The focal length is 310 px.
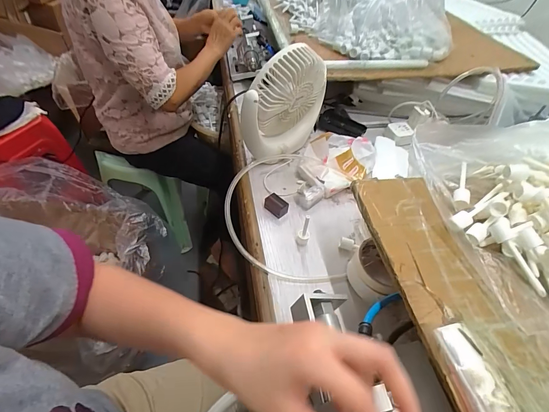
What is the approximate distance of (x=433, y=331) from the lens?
0.902 ft

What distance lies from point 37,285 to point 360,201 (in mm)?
341

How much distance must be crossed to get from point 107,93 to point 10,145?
50.3 centimetres

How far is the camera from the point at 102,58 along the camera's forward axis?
72.3 centimetres

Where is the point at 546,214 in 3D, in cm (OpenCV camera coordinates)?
(29.8, 0.9, 33.7)

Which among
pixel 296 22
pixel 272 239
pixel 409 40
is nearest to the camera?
pixel 272 239

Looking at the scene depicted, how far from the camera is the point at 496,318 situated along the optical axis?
0.965ft

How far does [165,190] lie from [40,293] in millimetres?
880

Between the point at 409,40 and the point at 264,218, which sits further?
the point at 409,40

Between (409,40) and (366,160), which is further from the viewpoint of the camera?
(409,40)

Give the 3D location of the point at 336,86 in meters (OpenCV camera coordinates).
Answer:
(0.165, -0.317, 0.823)

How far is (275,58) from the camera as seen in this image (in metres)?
0.498

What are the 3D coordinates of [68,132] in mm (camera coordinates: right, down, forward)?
(-941, -338, 1419)

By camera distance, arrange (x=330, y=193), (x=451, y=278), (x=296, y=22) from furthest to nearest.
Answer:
(x=296, y=22) > (x=330, y=193) > (x=451, y=278)

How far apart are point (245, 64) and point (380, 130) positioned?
39.1 centimetres

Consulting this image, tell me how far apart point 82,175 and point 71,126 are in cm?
62.8

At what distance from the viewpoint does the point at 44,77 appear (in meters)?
1.586

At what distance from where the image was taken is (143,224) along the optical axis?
81.4 cm

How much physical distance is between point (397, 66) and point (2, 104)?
125.8 centimetres

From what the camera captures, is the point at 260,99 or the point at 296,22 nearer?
the point at 260,99

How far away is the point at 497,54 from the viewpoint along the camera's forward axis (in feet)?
2.619

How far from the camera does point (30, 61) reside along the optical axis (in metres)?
1.562

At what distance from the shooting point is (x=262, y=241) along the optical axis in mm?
514
